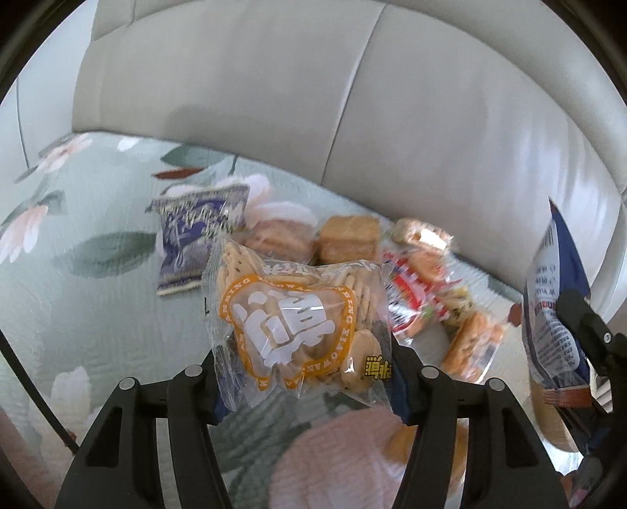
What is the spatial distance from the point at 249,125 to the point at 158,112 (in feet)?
0.738

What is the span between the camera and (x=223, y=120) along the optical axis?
31.9cm

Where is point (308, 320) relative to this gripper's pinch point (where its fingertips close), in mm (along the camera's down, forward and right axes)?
(-11, -35, 0)

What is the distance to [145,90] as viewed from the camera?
1.020 ft

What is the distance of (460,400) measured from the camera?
6.3 centimetres

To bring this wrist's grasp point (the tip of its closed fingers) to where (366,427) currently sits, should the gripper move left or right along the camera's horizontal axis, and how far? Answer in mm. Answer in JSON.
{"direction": "right", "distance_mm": 47}

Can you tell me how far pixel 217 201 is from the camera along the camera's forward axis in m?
0.239

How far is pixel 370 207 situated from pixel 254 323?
30.1cm

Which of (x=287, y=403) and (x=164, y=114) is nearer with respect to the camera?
(x=287, y=403)

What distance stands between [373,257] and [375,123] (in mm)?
183

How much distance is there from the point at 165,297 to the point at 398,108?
0.340 metres

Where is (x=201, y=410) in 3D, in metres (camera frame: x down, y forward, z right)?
(0.049, 0.063, -0.036)

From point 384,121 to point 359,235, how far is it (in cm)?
16.7

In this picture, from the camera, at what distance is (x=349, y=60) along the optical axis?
223 mm

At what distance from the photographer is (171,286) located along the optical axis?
210mm

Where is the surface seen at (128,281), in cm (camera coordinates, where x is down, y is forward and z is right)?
(2.0, 20.1, -18.9)

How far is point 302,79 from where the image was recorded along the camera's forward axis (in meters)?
0.253

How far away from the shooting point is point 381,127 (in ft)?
0.872

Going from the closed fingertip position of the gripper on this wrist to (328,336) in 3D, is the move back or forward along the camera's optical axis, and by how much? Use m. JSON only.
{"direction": "back", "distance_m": 0.035}

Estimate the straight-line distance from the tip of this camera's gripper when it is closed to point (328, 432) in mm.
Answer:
103

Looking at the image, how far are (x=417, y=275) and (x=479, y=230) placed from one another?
15.8 cm

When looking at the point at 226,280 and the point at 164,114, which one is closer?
the point at 226,280

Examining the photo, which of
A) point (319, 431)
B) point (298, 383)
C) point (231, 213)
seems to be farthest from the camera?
point (231, 213)

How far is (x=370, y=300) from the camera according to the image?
10.9 cm

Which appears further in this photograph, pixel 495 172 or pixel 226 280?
pixel 495 172

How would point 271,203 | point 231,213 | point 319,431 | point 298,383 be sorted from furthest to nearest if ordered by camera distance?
point 271,203 → point 231,213 → point 319,431 → point 298,383

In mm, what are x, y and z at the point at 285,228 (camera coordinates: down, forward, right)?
(-33, 235, -24)
